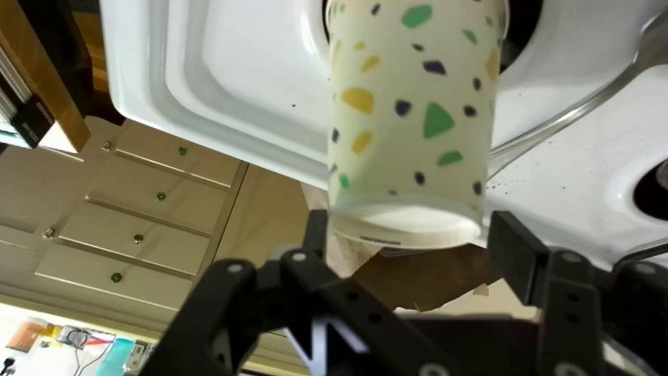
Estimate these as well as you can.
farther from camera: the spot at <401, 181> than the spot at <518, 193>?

No.

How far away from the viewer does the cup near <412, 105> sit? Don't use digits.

Thirteen centimetres.

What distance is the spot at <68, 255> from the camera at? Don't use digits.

One hundred thirty-eight centimetres.

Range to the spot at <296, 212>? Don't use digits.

One hundred seventy-seven centimetres.

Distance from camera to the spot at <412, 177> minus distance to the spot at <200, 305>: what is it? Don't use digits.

Three centimetres.

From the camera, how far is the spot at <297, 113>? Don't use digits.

Twenty-six centimetres.

